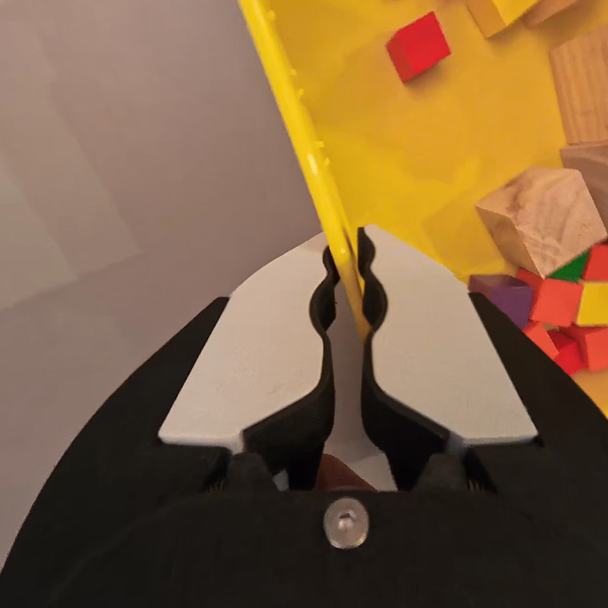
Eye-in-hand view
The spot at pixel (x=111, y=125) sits 19 cm from the camera.
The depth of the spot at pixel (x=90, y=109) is 19 cm.
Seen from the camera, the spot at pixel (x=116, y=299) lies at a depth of 23 cm.
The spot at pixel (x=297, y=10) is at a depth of 16 cm.
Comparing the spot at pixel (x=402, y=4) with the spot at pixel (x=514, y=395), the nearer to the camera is the spot at pixel (x=514, y=395).
